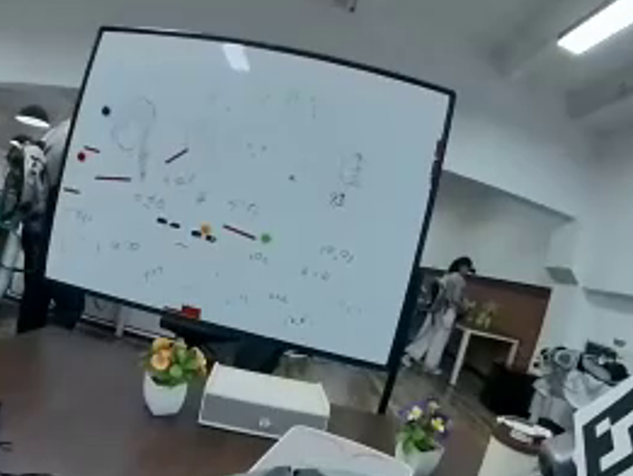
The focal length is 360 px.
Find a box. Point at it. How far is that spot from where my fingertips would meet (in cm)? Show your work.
Where the fingertips would meet: at (307, 460), depth ≈ 11.0 cm
Box: at (255, 404), depth ≈ 65.9 cm
Ahead = object depth − fingertip depth = 65.9 − 11.0 = 54.9 cm
Right of the fingertips ≈ -5.7 cm
Down from the fingertips ≈ 15.4 cm
Straight-line distance = √(ahead² + right² + down²) = √(54.9² + (-5.7)² + 15.4²) = 57.3 cm
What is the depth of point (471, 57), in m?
2.915
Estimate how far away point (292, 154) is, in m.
1.025
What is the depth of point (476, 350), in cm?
435.3
